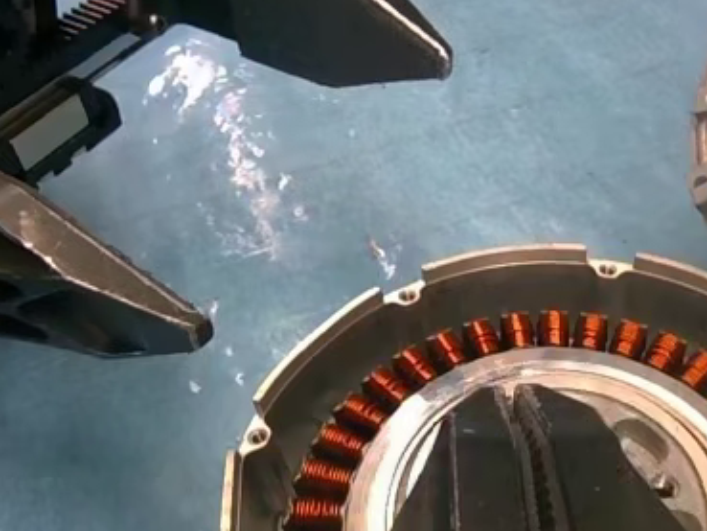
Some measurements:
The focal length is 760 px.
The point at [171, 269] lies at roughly 190mm from the camera.
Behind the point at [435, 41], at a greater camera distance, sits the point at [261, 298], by 36mm.
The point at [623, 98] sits 204mm from the camera.
